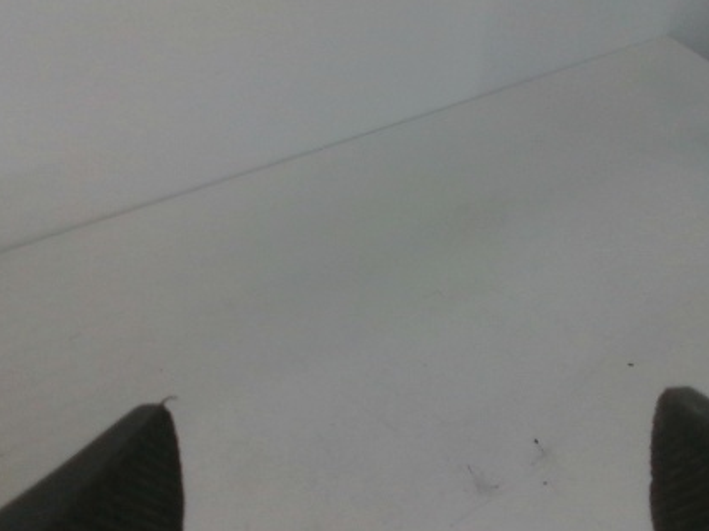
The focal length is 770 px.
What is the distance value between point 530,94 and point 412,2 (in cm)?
20.1

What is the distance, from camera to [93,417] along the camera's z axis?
55.5 centimetres

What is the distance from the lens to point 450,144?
0.761 meters

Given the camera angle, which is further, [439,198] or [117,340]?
[439,198]

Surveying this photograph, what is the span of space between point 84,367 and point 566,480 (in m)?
0.353

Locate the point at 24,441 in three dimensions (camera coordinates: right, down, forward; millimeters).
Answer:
(-224, 120, 545)

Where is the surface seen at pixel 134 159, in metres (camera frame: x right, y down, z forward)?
(-0.180, -0.087, 0.646)

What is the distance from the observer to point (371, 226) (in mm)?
683

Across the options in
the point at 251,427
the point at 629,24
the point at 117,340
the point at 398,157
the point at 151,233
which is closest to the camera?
the point at 251,427

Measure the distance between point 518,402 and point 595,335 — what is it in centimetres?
9.0

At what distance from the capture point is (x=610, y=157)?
73.8 cm

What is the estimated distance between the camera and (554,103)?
805 millimetres

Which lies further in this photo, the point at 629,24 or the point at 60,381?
the point at 629,24

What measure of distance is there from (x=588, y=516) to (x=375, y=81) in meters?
0.420

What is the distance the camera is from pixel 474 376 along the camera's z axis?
1.853 ft

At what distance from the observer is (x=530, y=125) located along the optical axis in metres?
0.779

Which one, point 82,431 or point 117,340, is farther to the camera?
point 117,340

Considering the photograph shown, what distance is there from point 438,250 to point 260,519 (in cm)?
27.1

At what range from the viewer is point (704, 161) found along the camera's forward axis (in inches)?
28.65

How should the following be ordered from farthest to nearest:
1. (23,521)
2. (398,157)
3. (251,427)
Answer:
(398,157)
(251,427)
(23,521)

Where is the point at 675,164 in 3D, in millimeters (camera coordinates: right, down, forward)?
(306, -96, 725)

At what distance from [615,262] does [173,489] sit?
0.580 meters

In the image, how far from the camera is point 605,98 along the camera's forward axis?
80.7cm
